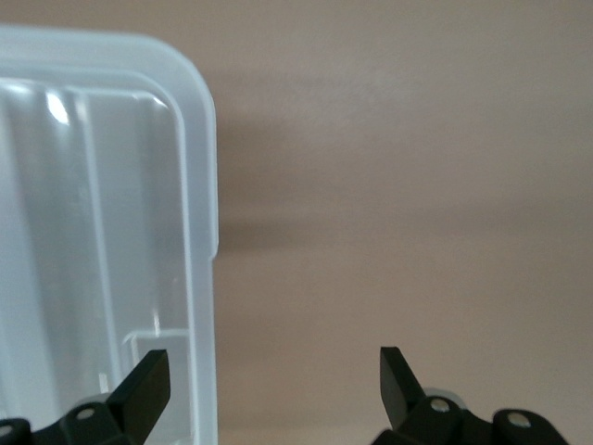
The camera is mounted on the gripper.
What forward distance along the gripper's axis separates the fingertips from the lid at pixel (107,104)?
Approx. 155 millimeters.
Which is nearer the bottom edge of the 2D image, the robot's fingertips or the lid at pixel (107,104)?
The robot's fingertips.
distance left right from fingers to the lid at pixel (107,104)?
149 millimeters to the left.
